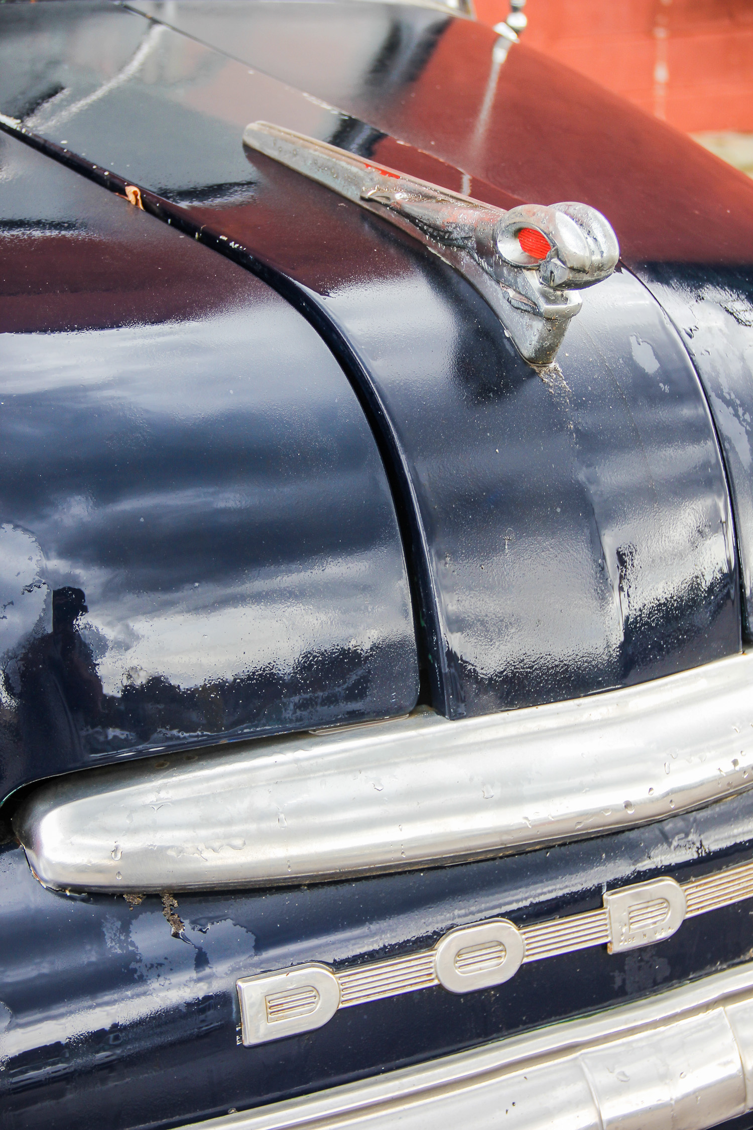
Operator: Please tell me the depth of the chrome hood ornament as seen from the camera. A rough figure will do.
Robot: About 37 inches from the camera.
